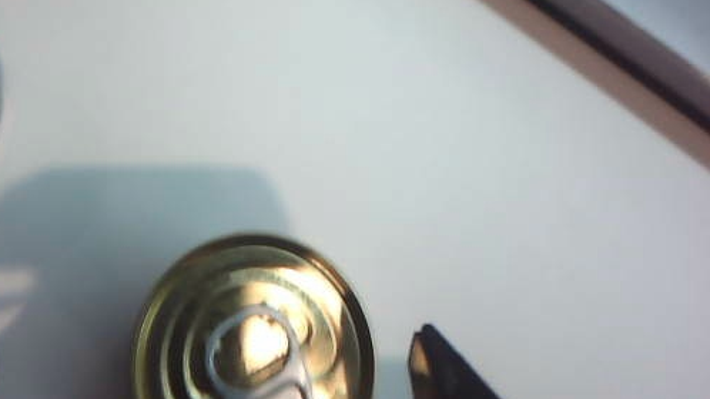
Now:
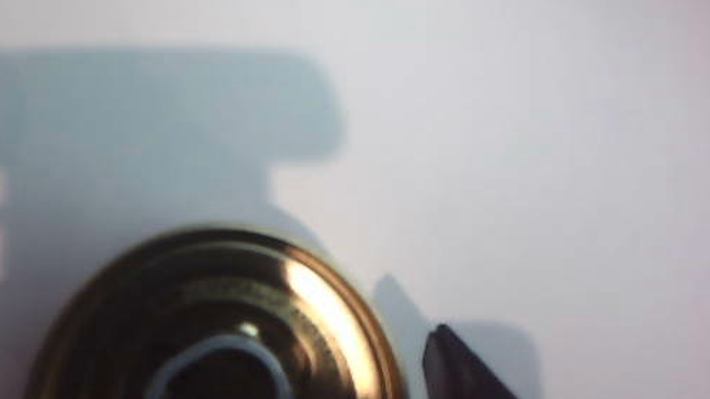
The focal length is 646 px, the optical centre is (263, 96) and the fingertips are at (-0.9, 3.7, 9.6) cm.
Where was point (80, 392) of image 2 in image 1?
[165, 342]
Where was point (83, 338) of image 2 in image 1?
[167, 307]
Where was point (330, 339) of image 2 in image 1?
[324, 311]
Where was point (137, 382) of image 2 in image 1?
[201, 337]
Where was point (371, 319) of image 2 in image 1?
[351, 301]
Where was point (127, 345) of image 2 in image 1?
[195, 312]
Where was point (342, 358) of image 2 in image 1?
[333, 324]
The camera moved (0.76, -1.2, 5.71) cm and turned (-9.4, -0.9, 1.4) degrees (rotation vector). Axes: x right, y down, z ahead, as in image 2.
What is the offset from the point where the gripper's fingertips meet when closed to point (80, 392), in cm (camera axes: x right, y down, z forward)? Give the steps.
In image 1: (165, 342)
Lens distortion: small
With the camera's turn undone = (165, 342) rotated by (9.4, 0.9, -1.4) degrees = (184, 228)
Disparity in y = 228 - 392 = -164 px
Pixels from centre = 228 - 96 = 132 px
Depth = (focal length × move down - pixels from centre × move ahead) / disparity = (646 × (-1.2) - 132 × 5.71) / (-164) = (-775.2 - 753.72) / (-164) = -1528.92 / (-164) = 9.3 cm
Right of the camera = (x - centre x) × depth / focal length = (80 - 263) × 9.3 / 646 = -2.6 cm
Down from the camera = (y - centre y) × depth / focal length = (392 - 96) × 9.3 / 646 = 4.3 cm
From the fingertips = (right, down, depth) - fingertips = (-2.6, 4.3, 9.3) - (-0.9, 3.7, 9.6) = (-1.7, 0.6, -0.3) cm
If I closed now, would that point be between the fingertips? yes
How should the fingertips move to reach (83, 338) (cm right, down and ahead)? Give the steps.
In image 1: (167, 307)
Lens distortion: small
With the camera's turn undone = (167, 307) rotated by (9.4, 0.9, -1.4) degrees = (185, 196)
Disparity in y = 196 - 338 = -142 px
Pixels from centre = 196 - 96 = 100 px
Depth = (focal length × move down - pixels from centre × move ahead) / disparity = (646 × (-1.2) - 100 × 5.71) / (-142) = (-775.2 - 571) / (-142) = -1346.2 / (-142) = 9.5 cm
Right of the camera = (x - centre x) × depth / focal length = (83 - 263) × 9.5 / 646 = -2.6 cm
Down from the camera = (y - centre y) × depth / focal length = (338 - 96) × 9.5 / 646 = 3.6 cm
From the fingertips = (right, down, depth) - fingertips = (-2.6, 3.6, 9.5) - (-0.9, 3.7, 9.6) = (-1.7, -0.1, -0.1) cm
If I closed now, would that point be between the fingertips? yes
